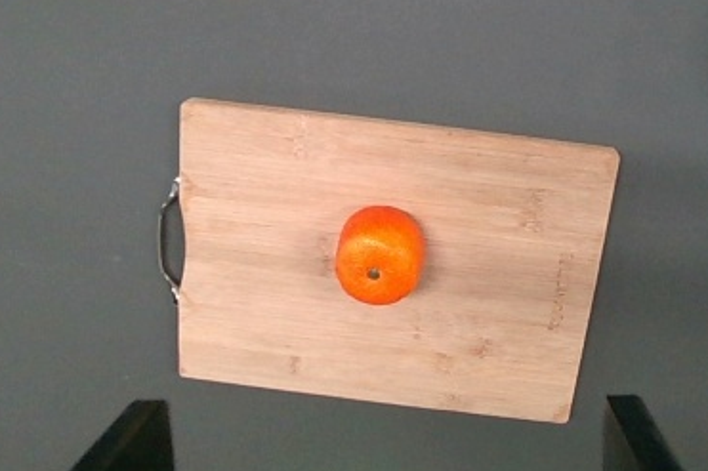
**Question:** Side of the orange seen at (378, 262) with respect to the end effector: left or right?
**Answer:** Left

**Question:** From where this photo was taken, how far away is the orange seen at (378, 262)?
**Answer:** 20.2 inches

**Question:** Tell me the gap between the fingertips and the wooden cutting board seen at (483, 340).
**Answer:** 17.4 inches

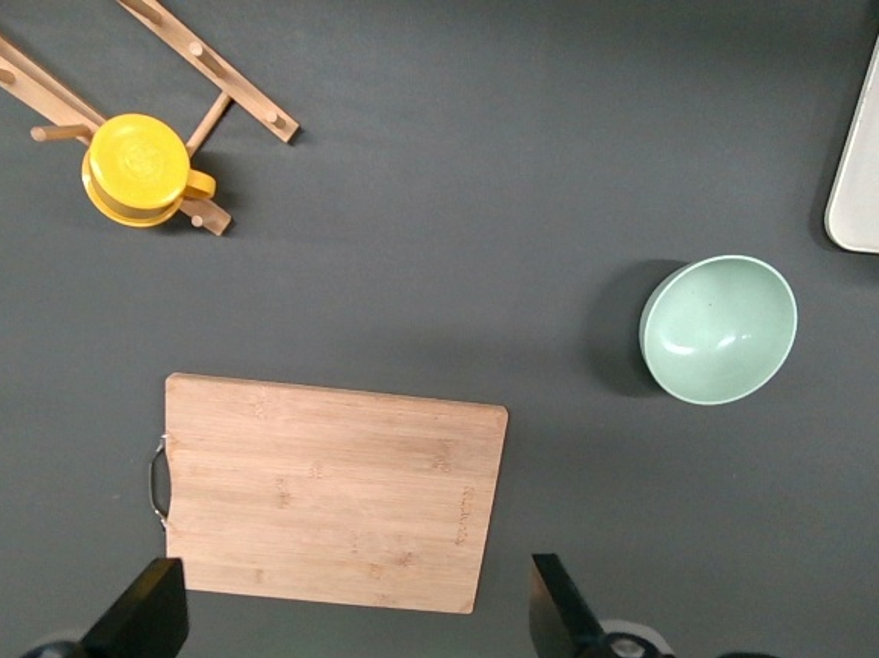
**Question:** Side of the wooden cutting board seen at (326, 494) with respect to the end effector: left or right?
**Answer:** Left

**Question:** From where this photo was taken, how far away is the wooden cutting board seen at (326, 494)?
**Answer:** 23.4 inches

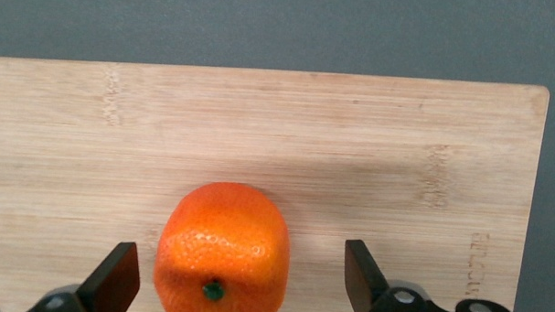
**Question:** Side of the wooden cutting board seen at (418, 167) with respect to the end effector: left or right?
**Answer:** Right

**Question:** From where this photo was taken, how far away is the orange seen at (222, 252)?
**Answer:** 5.7 inches

